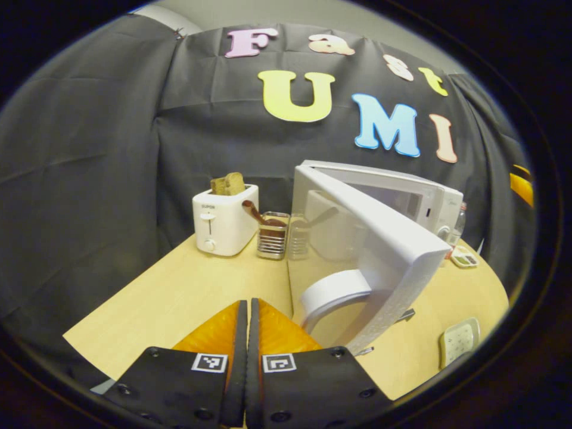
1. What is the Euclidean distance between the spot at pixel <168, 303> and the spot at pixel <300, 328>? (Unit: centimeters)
32.6 centimeters.
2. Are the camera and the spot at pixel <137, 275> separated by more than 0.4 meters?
Yep.
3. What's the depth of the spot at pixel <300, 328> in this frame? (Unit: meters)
0.097 meters.
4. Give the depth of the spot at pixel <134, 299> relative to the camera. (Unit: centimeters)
26.0 centimeters.
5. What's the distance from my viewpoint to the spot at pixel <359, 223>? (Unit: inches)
4.9 inches.
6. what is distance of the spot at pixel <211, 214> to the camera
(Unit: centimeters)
44.4 centimeters.
